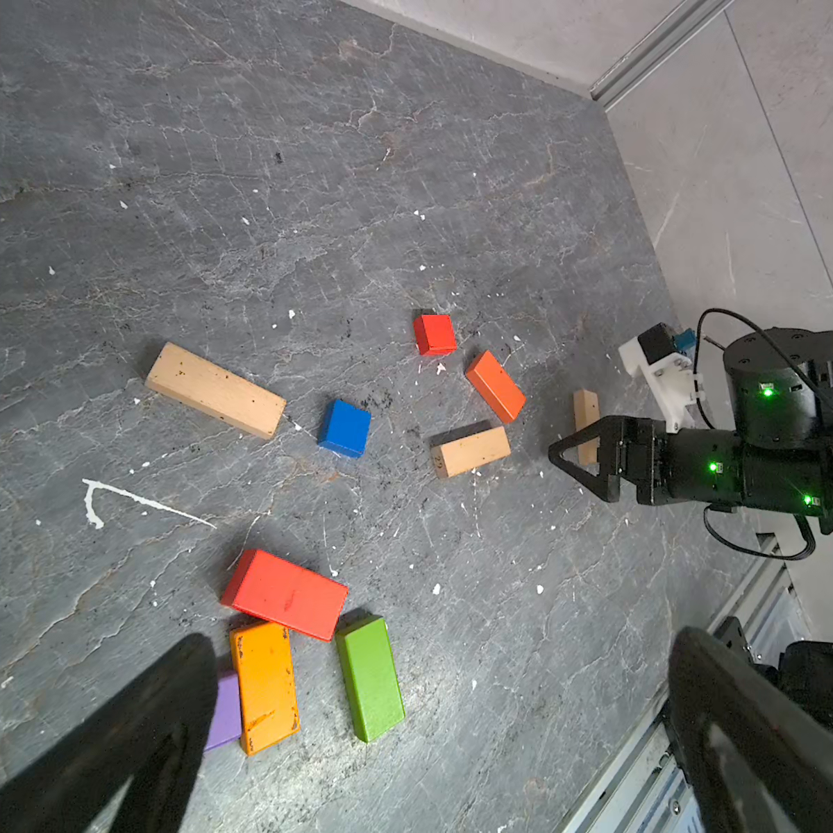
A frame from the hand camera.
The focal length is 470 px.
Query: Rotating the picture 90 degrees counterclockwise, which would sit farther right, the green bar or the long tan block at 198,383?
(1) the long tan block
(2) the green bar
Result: (2) the green bar
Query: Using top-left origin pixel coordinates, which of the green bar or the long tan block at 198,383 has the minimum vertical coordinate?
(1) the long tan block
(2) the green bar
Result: (1) the long tan block
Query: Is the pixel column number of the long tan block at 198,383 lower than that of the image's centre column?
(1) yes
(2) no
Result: (1) yes
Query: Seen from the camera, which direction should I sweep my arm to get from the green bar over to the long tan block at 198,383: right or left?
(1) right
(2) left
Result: (2) left
